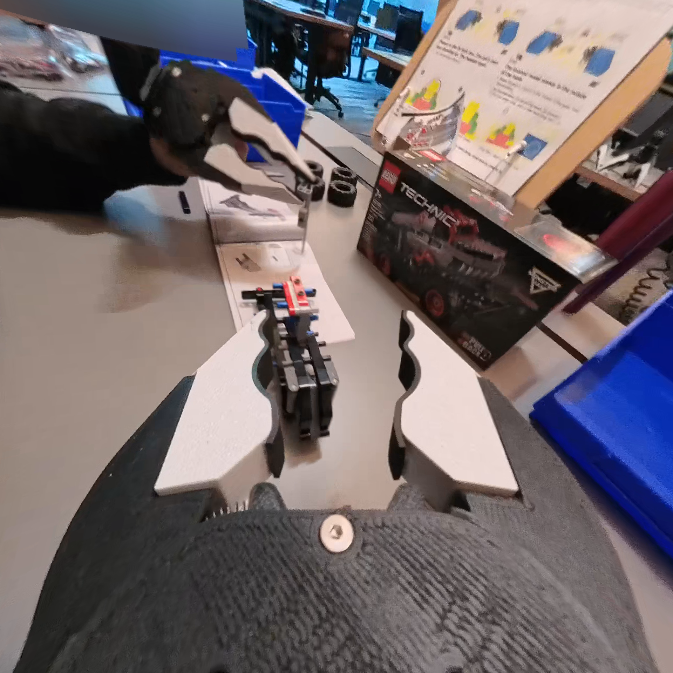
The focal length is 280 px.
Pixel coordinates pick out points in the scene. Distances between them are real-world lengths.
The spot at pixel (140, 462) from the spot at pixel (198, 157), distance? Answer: 31.0 centimeters
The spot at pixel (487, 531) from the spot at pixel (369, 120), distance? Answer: 466.6 centimeters
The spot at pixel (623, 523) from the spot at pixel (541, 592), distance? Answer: 34.4 centimeters
